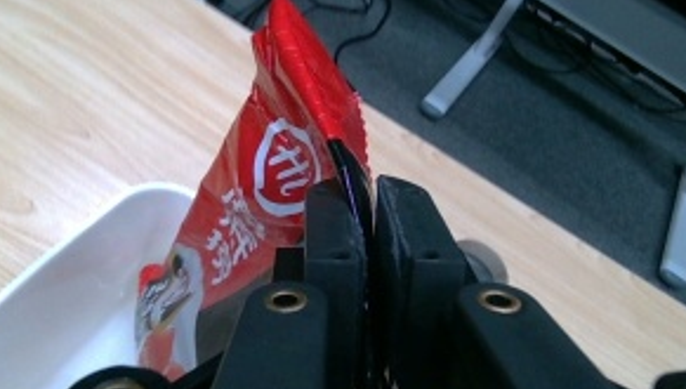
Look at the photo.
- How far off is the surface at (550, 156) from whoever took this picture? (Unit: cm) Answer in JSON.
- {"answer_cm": 148.4}
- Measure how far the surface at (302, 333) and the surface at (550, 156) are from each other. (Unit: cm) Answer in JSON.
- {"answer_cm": 154.3}
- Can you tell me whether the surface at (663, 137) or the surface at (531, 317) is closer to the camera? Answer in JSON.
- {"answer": "surface at (531, 317)"}
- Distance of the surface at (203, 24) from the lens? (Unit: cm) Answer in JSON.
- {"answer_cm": 44.0}
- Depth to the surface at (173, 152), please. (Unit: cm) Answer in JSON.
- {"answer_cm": 35.6}
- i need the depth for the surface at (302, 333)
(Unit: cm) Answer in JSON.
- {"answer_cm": 6.4}
